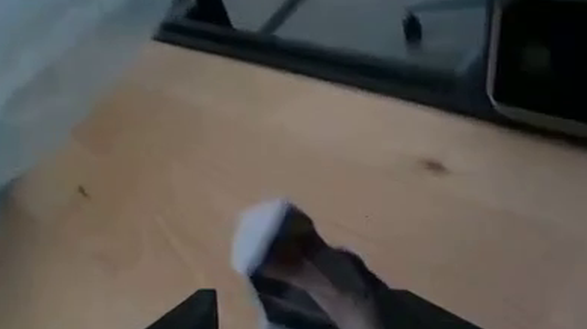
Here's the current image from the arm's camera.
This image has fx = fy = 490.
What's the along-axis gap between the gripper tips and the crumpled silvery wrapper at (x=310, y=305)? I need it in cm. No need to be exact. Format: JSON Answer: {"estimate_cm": 3}
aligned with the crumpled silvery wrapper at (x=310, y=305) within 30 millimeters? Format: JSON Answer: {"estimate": true}
